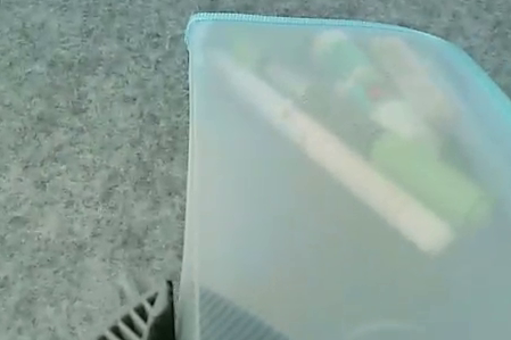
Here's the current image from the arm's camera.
Actual length of the stationery at pixel (371, 175), please. (Unit: centimetres) Digits only. Answer: 10.9
Range to the stationery at pixel (371, 175)? (Unit: centimetres) Digits only. Answer: 18.3
